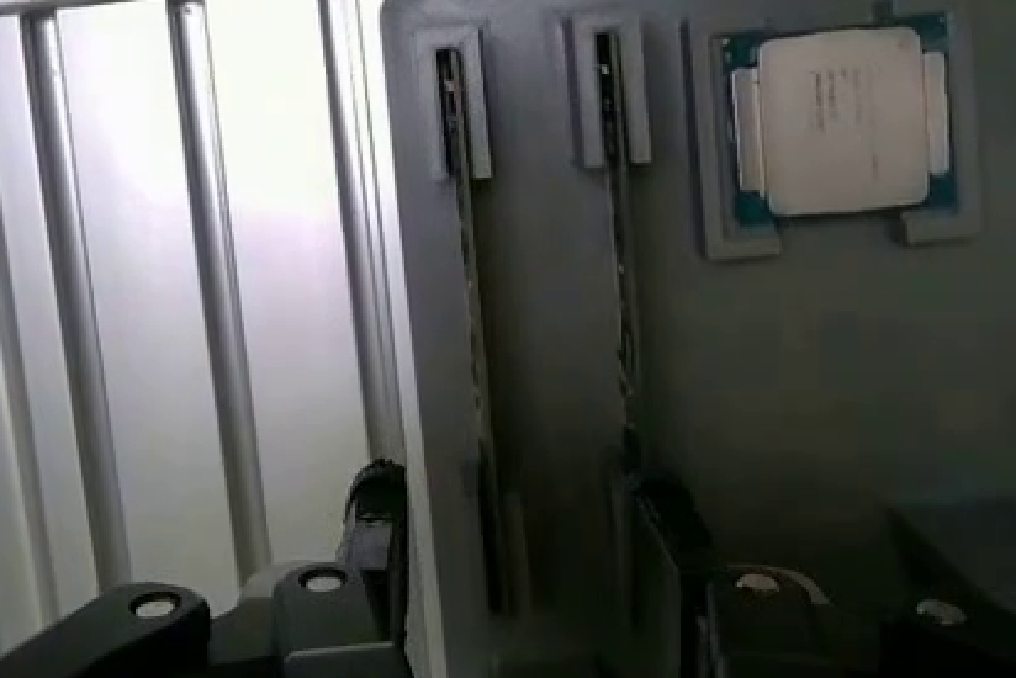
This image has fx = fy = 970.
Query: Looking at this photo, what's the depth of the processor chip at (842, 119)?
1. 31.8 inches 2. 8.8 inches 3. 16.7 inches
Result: 2
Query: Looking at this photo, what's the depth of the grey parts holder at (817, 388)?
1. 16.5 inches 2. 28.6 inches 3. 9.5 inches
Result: 3
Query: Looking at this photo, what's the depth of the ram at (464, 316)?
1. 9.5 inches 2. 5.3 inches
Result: 1
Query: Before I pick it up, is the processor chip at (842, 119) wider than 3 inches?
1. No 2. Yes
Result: 1
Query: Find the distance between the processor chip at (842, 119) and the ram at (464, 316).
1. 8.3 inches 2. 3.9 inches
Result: 2
